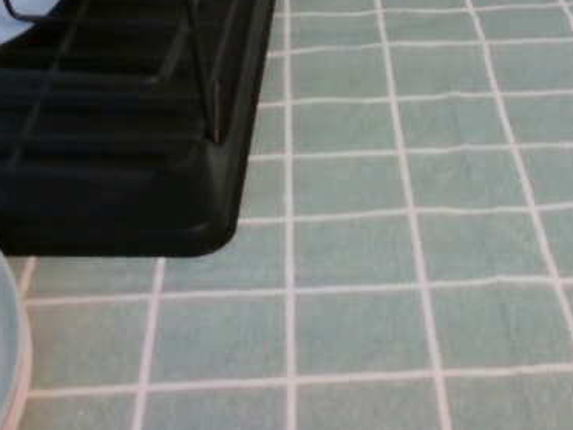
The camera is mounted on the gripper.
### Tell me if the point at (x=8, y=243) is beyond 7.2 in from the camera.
yes

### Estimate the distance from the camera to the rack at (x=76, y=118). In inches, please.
roughly 15.0 in

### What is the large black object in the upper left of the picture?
A dish rack

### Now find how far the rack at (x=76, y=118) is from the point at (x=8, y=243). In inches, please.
roughly 2.2 in

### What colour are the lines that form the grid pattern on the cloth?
White or pale pink

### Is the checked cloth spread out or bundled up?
The cloth is spread out flat.

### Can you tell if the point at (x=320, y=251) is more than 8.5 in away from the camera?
yes

